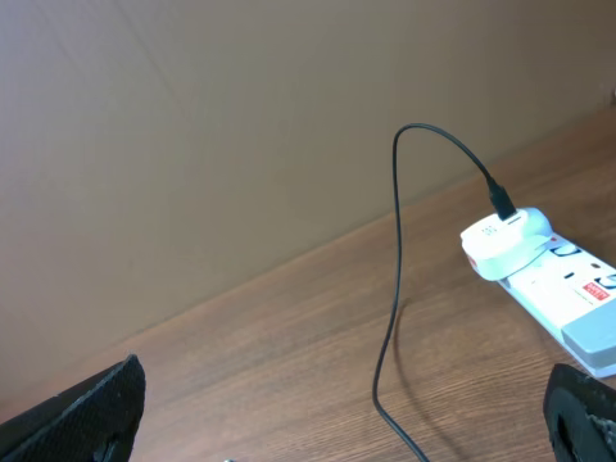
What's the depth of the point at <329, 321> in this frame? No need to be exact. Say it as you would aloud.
Forty-seven centimetres.

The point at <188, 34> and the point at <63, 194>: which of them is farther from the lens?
The point at <63, 194>.

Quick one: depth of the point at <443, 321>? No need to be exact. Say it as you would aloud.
Thirty-six centimetres.

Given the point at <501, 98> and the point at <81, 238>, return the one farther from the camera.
The point at <81, 238>.

